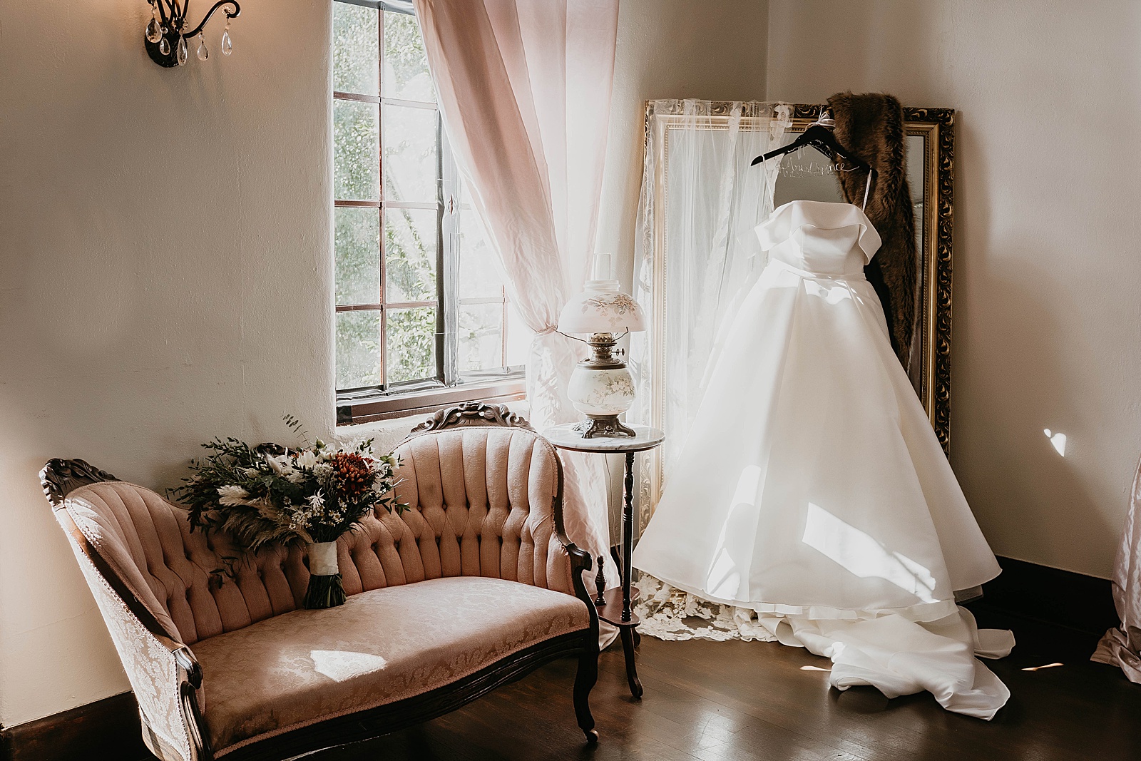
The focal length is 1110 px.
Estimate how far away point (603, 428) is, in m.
3.32
